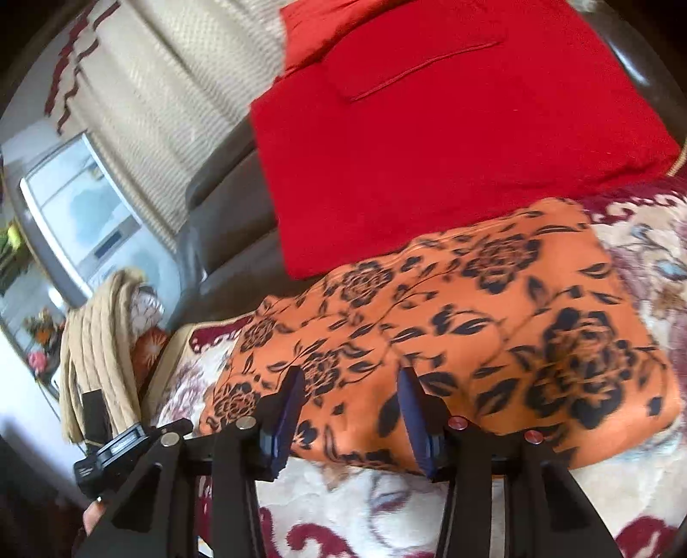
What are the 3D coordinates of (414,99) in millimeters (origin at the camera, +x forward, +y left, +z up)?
(319, -106, 321)

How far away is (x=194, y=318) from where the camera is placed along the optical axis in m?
0.778

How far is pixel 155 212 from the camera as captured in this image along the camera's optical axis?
97.6 centimetres

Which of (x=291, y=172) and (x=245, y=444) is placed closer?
(x=245, y=444)

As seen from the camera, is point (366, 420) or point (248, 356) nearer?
point (366, 420)

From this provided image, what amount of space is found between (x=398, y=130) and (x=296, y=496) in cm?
48.5

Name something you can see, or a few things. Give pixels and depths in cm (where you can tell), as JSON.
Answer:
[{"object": "beige rolled blanket", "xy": [99, 348]}, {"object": "folded red cloth", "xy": [429, 128], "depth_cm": 32.3}, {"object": "cream knitted throw", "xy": [171, 99]}, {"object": "dark leather sofa", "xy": [227, 227], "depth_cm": 64.6}, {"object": "window", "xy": [81, 206]}]

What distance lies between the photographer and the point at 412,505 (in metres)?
0.122

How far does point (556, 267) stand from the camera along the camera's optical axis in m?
0.129

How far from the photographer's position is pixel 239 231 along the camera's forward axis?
62.2 cm

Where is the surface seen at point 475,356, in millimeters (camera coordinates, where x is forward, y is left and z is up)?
(144, -76, -33)

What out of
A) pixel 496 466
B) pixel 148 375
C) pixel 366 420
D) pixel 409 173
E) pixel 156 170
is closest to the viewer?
pixel 496 466

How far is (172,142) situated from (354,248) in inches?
36.43

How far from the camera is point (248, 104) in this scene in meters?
0.623

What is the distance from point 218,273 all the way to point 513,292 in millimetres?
732

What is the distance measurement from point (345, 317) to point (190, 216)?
78.1cm

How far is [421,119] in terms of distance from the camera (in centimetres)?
32.5

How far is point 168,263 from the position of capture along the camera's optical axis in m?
1.041
